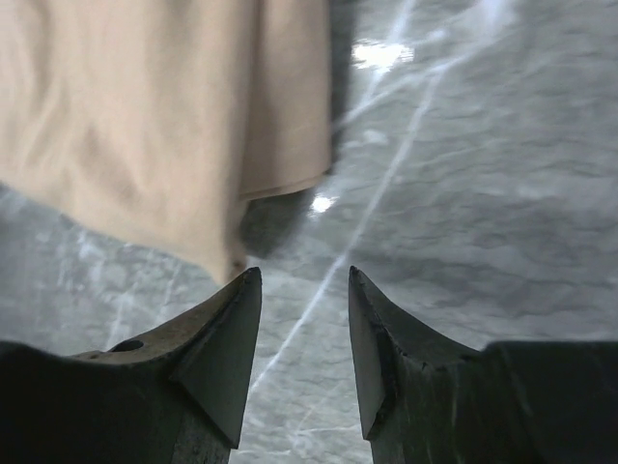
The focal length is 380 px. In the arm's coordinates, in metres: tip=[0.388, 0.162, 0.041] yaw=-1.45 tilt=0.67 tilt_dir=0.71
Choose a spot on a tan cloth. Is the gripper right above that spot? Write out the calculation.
Tan cloth: pixel (153, 115)
Going straight down, the gripper lands at: (329, 252)
Offset right in the picture ≈ -0.051 m
Offset up in the picture ≈ 0.062 m
Picture right, in the arm's axes = (cos(yaw), sin(yaw)) = (cos(-1.45), sin(-1.45)) = (0.121, -0.993)
Picture up, in the arm's axes = (-sin(yaw), cos(yaw)) = (0.993, 0.121)
Move = offset right × picture right + offset up × picture up = -0.051 × (0.121, -0.993) + 0.062 × (0.993, 0.121) = (0.055, 0.058) m
Target = tip + move = (0.388, 0.162) + (0.055, 0.058) = (0.443, 0.220) m
Distance to move = √(0.055² + 0.058²) = 0.080 m
Lined up (within 0.02 m)? 0.080 ≥ 0.02, so no
